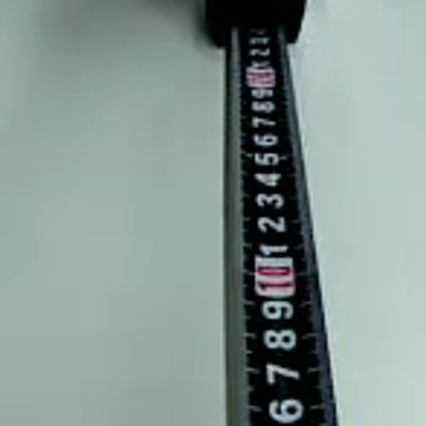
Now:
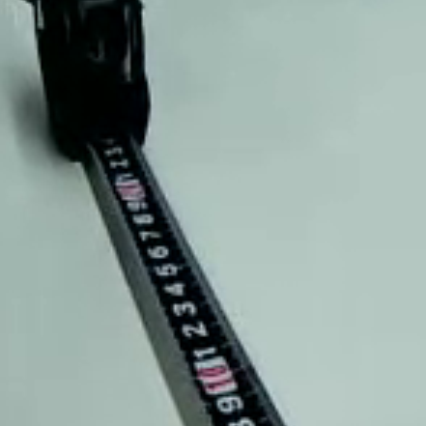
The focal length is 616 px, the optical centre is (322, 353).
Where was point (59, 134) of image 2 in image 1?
[210, 18]
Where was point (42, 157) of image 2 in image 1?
[188, 39]
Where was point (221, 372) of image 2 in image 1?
[283, 273]
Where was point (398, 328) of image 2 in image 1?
out of view
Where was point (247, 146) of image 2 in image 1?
[407, 63]
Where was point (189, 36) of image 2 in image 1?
out of view
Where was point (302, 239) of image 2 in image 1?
out of view
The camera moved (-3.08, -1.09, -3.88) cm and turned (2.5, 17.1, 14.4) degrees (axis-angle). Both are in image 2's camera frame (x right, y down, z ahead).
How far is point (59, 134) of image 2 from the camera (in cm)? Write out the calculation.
Same point in image 1: (210, 18)
Lens distortion: too large to triangulate
Depth: about 25.5 cm
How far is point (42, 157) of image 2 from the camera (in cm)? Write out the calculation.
Same point in image 1: (188, 39)
Lens distortion: too large to triangulate
Depth: about 26.0 cm
